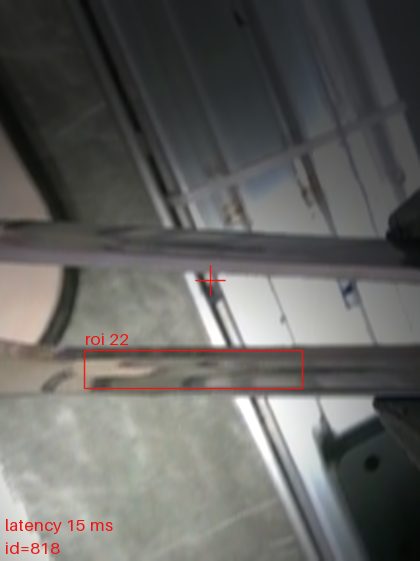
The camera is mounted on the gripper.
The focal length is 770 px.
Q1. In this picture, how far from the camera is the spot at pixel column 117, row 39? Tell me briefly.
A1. About 25 centimetres.

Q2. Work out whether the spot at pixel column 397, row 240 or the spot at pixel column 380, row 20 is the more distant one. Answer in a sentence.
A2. The spot at pixel column 380, row 20 is further away.

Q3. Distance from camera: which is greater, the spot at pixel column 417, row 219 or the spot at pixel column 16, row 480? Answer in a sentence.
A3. The spot at pixel column 16, row 480 sits farther back.

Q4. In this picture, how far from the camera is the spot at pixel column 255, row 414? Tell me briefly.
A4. Around 28 centimetres.

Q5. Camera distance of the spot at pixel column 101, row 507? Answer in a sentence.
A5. It's roughly 27 centimetres from the lens.

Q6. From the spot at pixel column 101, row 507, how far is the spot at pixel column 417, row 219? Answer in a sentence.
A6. I get 19 centimetres.

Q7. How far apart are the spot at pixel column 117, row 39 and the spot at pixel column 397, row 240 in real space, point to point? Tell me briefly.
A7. approx 15 centimetres

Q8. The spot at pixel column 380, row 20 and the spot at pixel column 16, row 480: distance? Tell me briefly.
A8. 20 centimetres or so.

